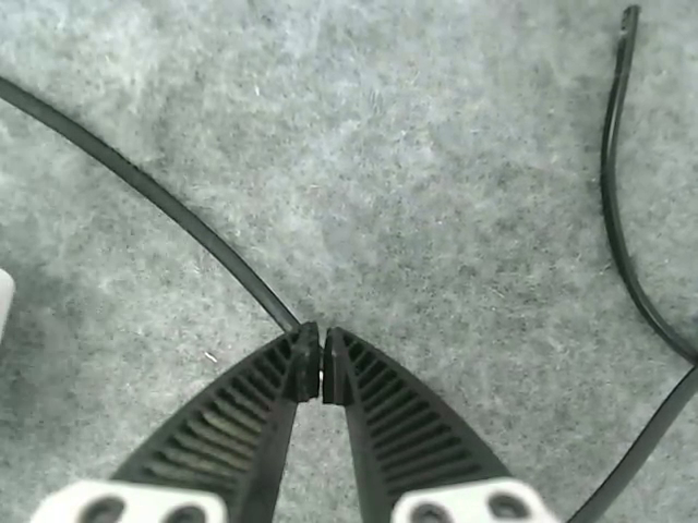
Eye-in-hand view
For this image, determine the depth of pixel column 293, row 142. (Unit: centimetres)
I'd say 14.6 centimetres.
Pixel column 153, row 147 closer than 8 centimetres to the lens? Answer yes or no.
no
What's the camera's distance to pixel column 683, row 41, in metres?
Looks like 0.147 metres.
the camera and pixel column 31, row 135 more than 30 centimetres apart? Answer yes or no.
no
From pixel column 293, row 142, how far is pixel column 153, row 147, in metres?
The distance is about 0.041 metres.
